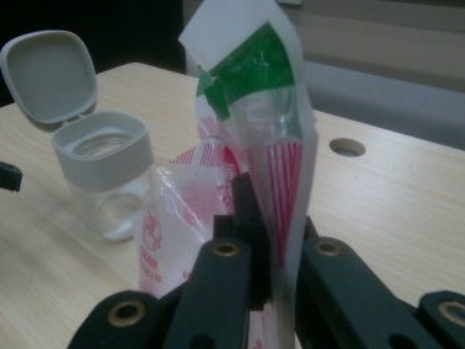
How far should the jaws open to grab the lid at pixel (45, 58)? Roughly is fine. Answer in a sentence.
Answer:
For the lid at pixel (45, 58), the width is 77 millimetres.
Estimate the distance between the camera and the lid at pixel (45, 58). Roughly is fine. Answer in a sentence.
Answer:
The distance from the camera to the lid at pixel (45, 58) comes out to 270 millimetres.
